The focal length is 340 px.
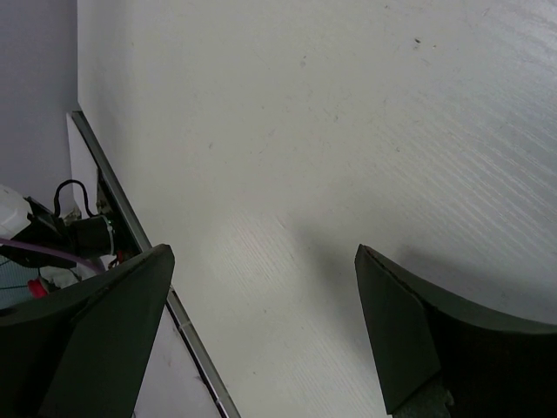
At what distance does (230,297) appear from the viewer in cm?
30.9

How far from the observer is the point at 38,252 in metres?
0.453

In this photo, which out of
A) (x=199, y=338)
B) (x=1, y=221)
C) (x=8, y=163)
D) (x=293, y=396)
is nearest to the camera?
(x=293, y=396)

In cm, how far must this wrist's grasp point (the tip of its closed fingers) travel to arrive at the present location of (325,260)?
7.1

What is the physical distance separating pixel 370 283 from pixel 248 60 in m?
0.180

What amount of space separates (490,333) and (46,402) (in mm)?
88

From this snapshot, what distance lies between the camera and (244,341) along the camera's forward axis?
0.303 meters

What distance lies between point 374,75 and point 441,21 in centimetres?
3.5

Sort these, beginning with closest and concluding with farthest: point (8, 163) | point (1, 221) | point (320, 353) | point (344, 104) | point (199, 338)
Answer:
point (344, 104)
point (320, 353)
point (199, 338)
point (1, 221)
point (8, 163)

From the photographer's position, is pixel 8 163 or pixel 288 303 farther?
pixel 8 163

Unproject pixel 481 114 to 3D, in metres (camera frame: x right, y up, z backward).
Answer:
(0.079, 0.039, -0.132)

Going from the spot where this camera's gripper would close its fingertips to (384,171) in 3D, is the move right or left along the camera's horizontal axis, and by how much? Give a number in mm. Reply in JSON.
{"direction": "right", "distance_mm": 59}

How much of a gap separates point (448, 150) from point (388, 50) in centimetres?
5.5

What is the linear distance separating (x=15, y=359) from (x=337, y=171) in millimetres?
161

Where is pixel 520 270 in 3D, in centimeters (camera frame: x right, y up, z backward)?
(9.3, -2.2, -13.0)

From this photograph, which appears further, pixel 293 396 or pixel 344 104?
pixel 293 396

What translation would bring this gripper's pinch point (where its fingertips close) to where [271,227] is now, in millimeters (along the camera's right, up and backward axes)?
(1, 7, -96)

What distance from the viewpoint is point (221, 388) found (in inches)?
14.00

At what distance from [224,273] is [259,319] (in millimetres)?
56

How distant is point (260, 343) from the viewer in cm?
28.2

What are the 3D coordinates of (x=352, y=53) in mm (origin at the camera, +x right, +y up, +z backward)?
(38, 81, -172)

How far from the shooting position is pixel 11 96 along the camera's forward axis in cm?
60.5

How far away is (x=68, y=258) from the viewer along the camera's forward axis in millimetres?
475

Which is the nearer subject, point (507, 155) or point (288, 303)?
point (507, 155)

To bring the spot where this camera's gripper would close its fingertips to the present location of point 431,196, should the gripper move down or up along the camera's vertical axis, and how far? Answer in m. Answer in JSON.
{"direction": "up", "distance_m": 0.025}

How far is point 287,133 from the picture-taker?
0.714 ft

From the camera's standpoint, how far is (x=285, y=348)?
256mm
